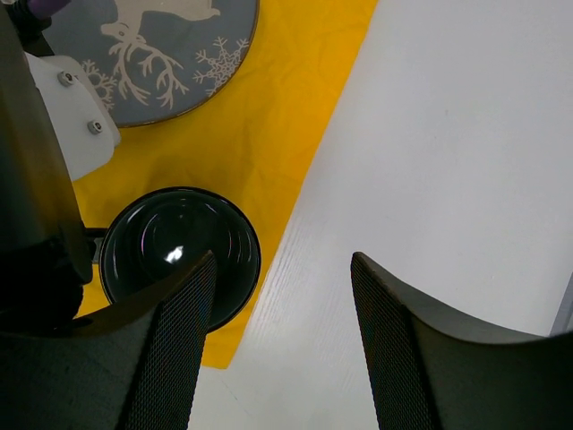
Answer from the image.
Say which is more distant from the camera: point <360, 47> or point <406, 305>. Point <360, 47>
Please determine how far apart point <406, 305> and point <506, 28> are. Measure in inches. Approx. 15.6 inches
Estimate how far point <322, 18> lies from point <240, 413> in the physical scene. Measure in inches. Approx. 13.8 inches
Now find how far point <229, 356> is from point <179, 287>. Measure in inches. Approx. 8.8 inches
